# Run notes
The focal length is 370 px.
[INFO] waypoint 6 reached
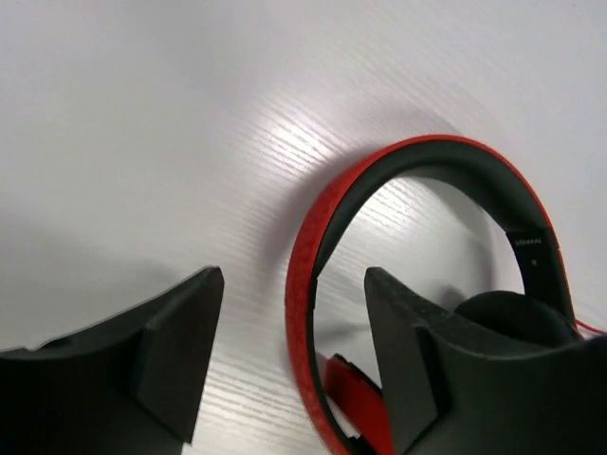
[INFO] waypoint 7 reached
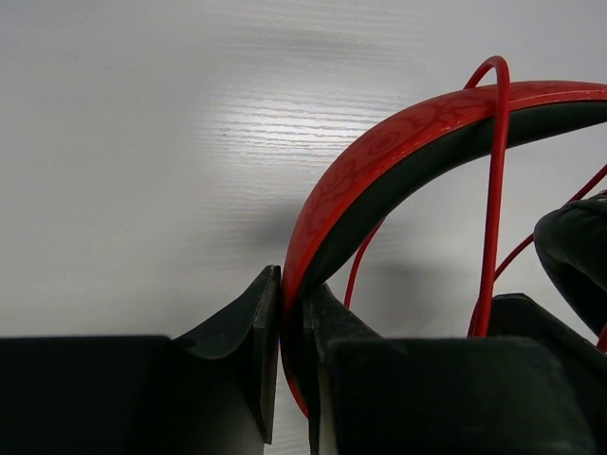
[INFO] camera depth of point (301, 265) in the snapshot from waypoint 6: 6.8 inches
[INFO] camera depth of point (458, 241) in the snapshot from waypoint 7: 10.5 inches
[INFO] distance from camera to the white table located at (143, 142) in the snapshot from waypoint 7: 8.1 inches
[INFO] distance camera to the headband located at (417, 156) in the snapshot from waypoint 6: 7.5 inches
